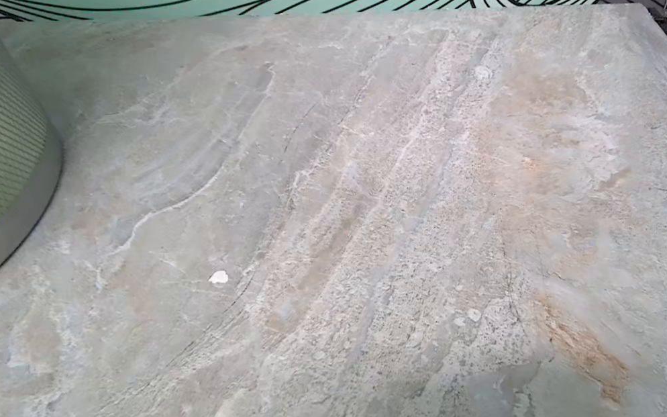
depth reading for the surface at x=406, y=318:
0.20 m
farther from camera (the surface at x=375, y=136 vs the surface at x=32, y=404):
the surface at x=375, y=136
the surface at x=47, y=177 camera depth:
0.28 m
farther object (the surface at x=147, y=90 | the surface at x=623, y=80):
the surface at x=147, y=90
